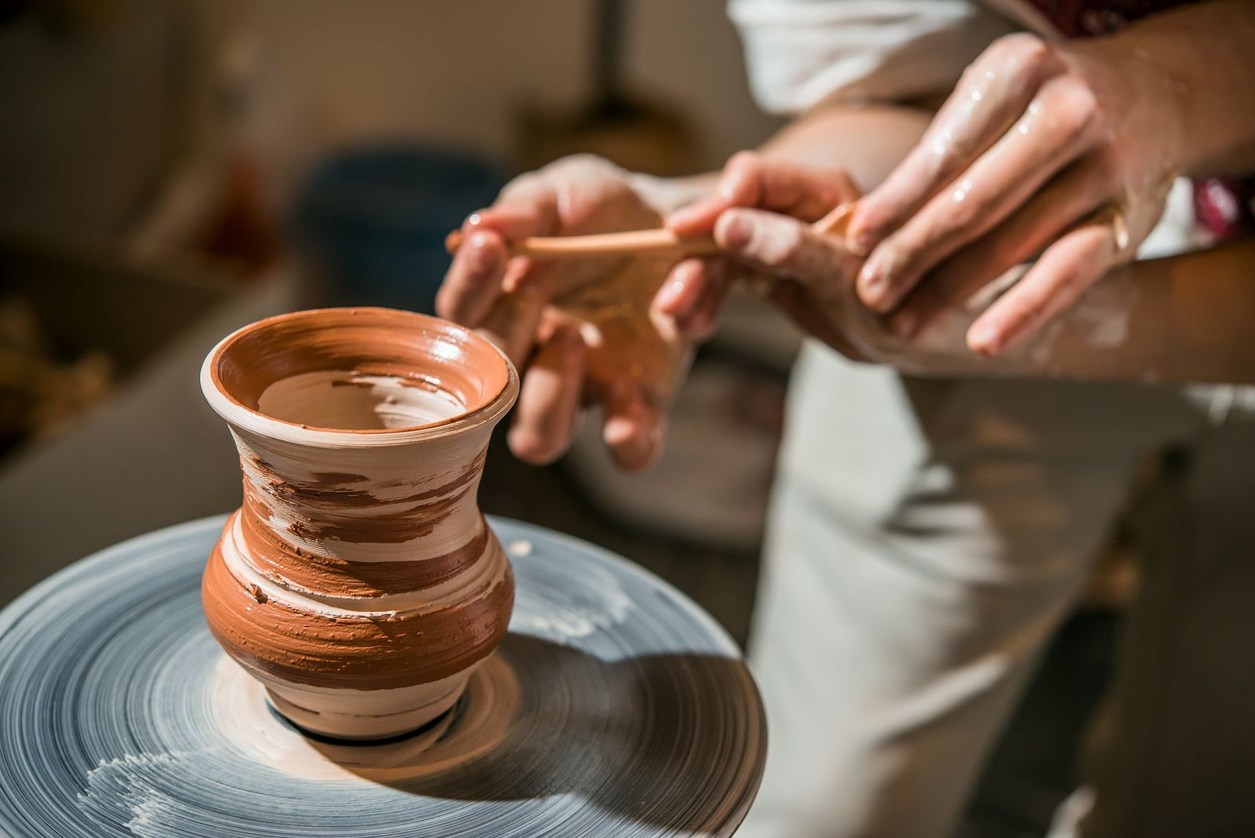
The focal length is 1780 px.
Depth reading at the wooden stick? Round it.
59 cm
How far is the terracotta vase at <359, 515> away from the wooden stick at <637, 241>? Round it.
15 cm
What's the camera's distance to the terracotta vase at <359, 515>? Round it.
49 cm
How much length does the terracotta vase at <359, 515> have? Round it.
12 cm
